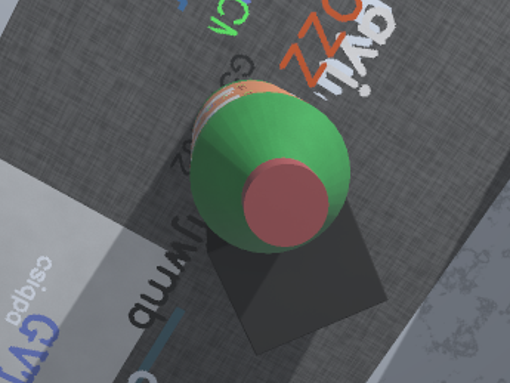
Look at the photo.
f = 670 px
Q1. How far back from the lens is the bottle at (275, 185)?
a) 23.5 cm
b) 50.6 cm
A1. a) 23.5 cm

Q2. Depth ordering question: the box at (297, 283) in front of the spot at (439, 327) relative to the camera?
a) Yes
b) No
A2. a) Yes

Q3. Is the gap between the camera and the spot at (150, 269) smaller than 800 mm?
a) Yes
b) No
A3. a) Yes

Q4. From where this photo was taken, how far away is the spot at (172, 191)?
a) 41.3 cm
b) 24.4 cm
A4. a) 41.3 cm

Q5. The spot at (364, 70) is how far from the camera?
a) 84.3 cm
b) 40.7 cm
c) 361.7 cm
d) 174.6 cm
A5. b) 40.7 cm

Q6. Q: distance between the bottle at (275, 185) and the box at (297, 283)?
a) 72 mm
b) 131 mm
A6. b) 131 mm

